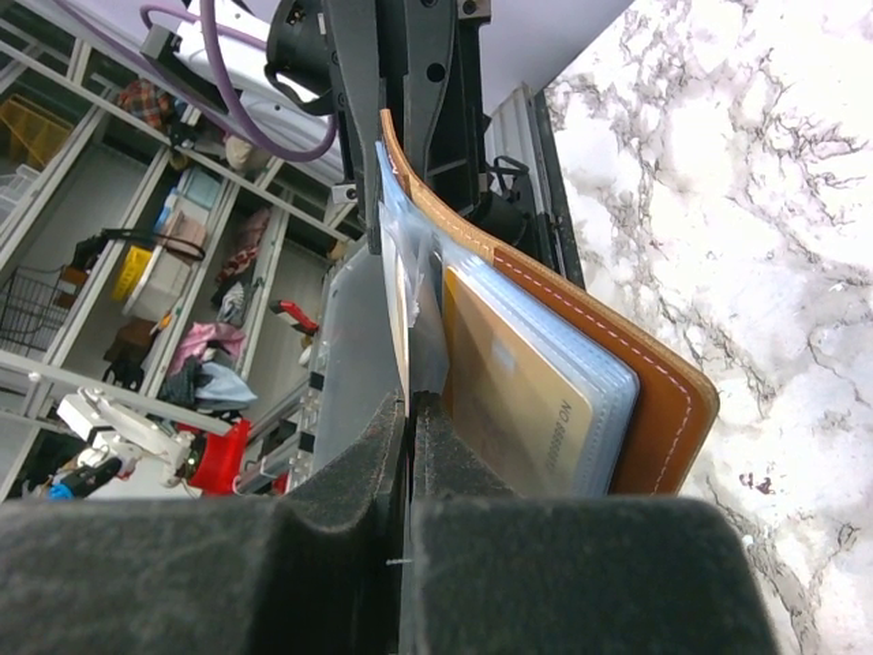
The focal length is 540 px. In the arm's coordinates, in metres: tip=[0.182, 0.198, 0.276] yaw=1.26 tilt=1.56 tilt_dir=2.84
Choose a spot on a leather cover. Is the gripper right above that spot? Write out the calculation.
Leather cover: at (677, 405)
Where the gripper would land: (811, 571)
Offset right in the image: about 0.066 m (measured in the arm's xy plane; from this camera angle, the point appears left of the landing spot)
Offset up in the image: about -0.030 m (measured in the arm's xy plane; from this camera angle, the point appears above the landing spot)
Image right, in the arm's axes = (cos(yaw), sin(yaw)) = (cos(1.26), sin(1.26)) = (0.306, 0.952)
Image up, in the arm's axes = (-sin(yaw), cos(yaw)) = (-0.952, 0.306)
Move = offset right * image right + offset up * image up = 0.066 * (0.306, 0.952) + (-0.030) * (-0.952, 0.306) = (0.049, 0.054) m
Goal = tip + move = (0.182, 0.198) + (0.049, 0.054) = (0.231, 0.252) m
Length of the move = sqrt(0.049^2 + 0.054^2) = 0.073 m
Lined up (within 0.02 m)? 0.073 >= 0.02, so no
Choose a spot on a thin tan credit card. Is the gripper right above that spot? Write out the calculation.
Thin tan credit card: at (516, 410)
Where the gripper would land: (811, 571)
Offset right in the image: about 0.033 m (measured in the arm's xy plane; from this camera angle, the point appears left of the landing spot)
Offset up in the image: about -0.018 m (measured in the arm's xy plane; from this camera angle, the point appears above the landing spot)
Image right, in the arm's axes = (cos(yaw), sin(yaw)) = (cos(1.26), sin(1.26)) = (0.306, 0.952)
Image up, in the arm's axes = (-sin(yaw), cos(yaw)) = (-0.952, 0.306)
Move = offset right * image right + offset up * image up = 0.033 * (0.306, 0.952) + (-0.018) * (-0.952, 0.306) = (0.027, 0.026) m
Goal = tip + move = (0.182, 0.198) + (0.027, 0.026) = (0.209, 0.224) m
Length of the move = sqrt(0.027^2 + 0.026^2) = 0.037 m
Lined up (within 0.02 m)? 0.037 >= 0.02, so no
